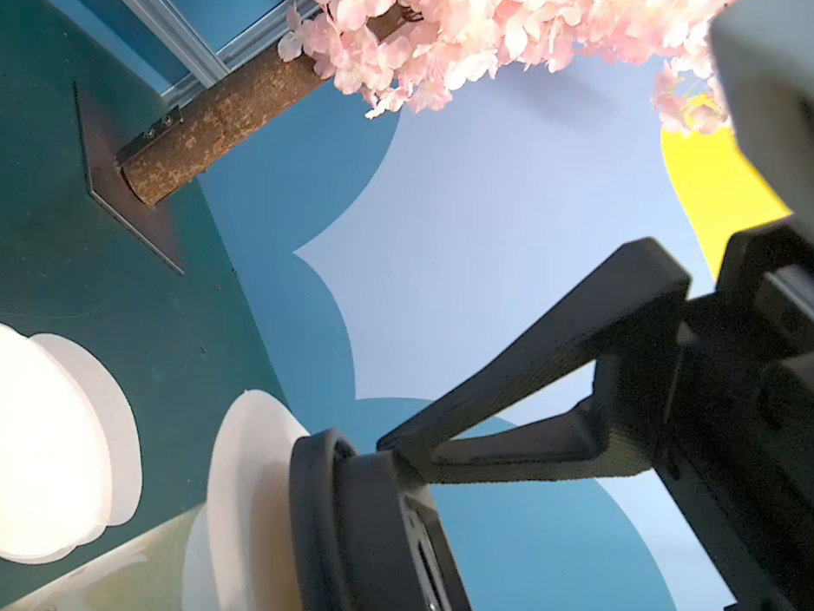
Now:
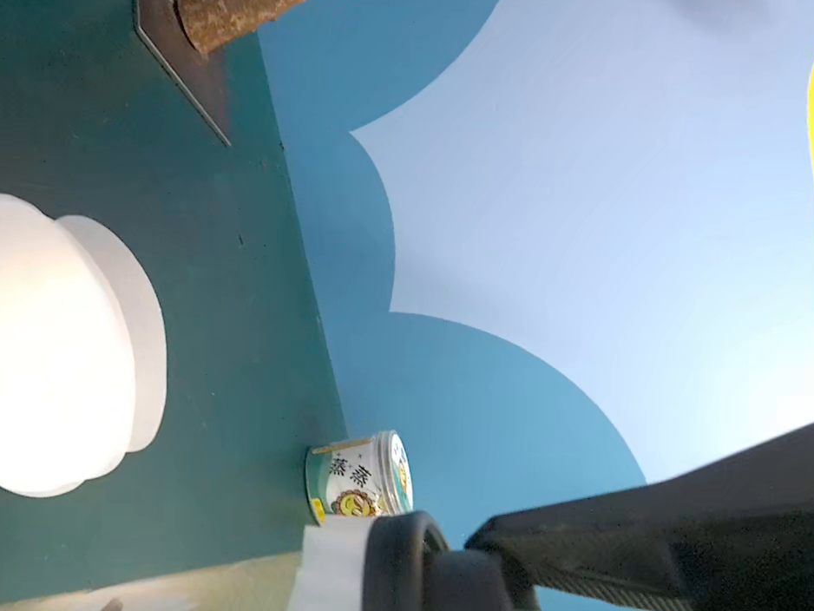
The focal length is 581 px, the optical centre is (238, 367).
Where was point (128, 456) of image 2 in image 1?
[109, 529]
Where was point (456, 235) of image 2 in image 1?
[403, 323]
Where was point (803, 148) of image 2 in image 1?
[673, 201]
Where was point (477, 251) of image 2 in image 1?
[424, 333]
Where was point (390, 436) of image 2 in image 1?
hidden
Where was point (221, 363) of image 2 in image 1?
[195, 456]
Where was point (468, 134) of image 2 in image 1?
[393, 236]
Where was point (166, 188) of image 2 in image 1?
[127, 311]
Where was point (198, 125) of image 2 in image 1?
[152, 260]
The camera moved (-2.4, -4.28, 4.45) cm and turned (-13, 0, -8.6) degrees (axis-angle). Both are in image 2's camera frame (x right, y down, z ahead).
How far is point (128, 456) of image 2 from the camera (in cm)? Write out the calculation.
Same point in image 1: (109, 529)
Lens distortion: small, but non-square pixels can throw off triangulation
Depth ~ 30.7 cm
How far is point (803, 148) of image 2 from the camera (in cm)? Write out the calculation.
Same point in image 1: (673, 201)
Lens distortion: small, but non-square pixels can throw off triangulation
Depth ~ 55.4 cm
